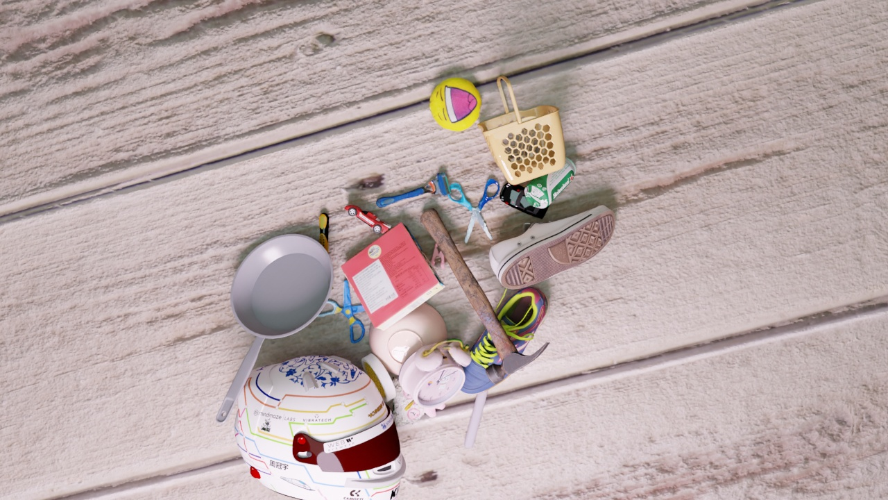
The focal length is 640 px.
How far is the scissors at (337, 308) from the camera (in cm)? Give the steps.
Edges: (327, 301), (365, 332)
Actual span parallel to the image plane ≈ 9.4 cm
Span in pixels = √((365 - 327)² + (332 - 301)²) = 49 px
Depth = focal length × actual span / span in pixels = 640 × 9.4 / 49 = 122.8 cm
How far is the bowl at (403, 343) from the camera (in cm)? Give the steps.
Edges: (376, 356), (437, 310)
Actual span parallel to the image plane ≈ 14.2 cm
Span in pixels = √((437 - 376)² + (356 - 310)²) = 76 px
Depth = focal length × actual span / span in pixels = 640 × 14.2 / 76 = 119.6 cm
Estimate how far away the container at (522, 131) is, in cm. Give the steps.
Edges: (506, 76), (507, 182)
Actual span parallel to the image plane ≈ 17.7 cm
Span in pixels = √((507 - 506)² + (182 - 76)²) = 106 px
Depth = focal length × actual span / span in pixels = 640 × 17.7 / 106 = 106.9 cm
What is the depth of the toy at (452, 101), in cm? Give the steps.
Edges: (455, 77), (455, 131)
Actual span parallel to the image plane ≈ 9.7 cm
Span in pixels = 131 - 77 = 54 px
Depth = focal length × actual span / span in pixels = 640 × 9.7 / 54 = 115.0 cm
